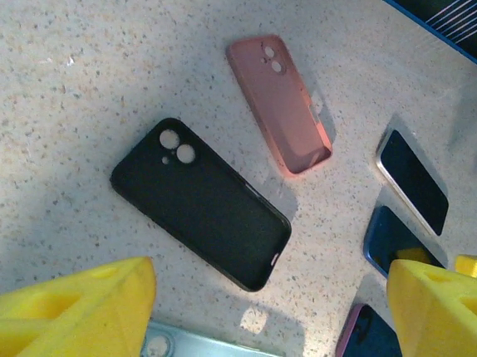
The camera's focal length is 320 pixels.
### Can you tell how far the black case located at (199, 203) is from the camera? (Unit: inches) Just the number.
10.2

### In this picture, the black case located at (199, 203) is left of the gripper or right?
left

